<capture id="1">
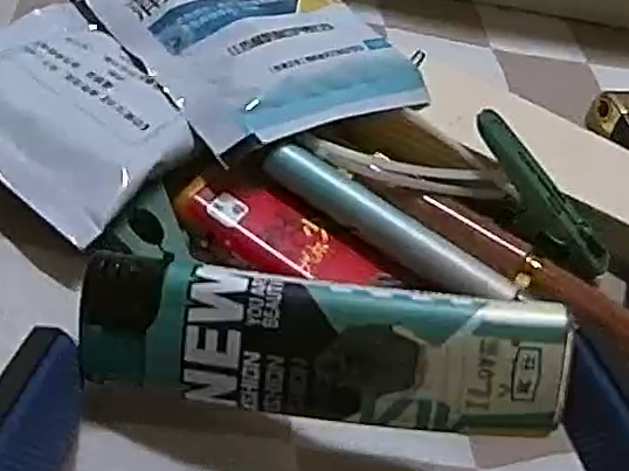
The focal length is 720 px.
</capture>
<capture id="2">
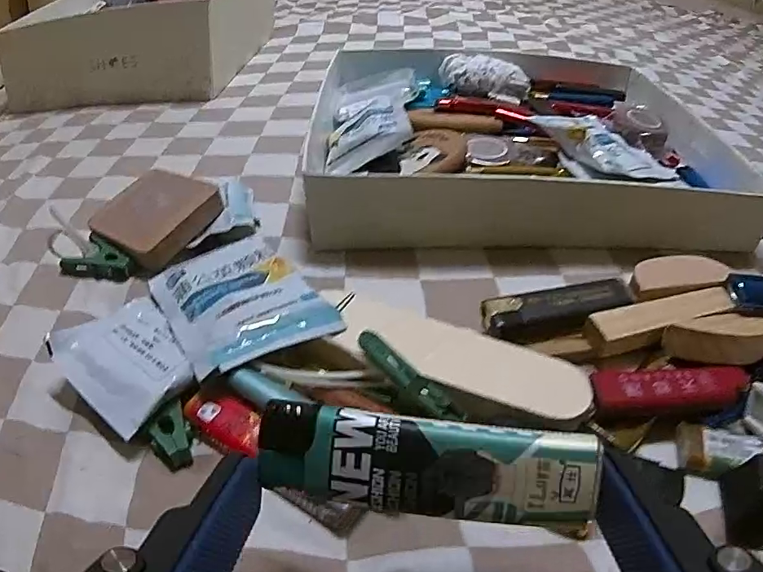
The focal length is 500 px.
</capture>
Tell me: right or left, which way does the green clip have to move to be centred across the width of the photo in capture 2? right
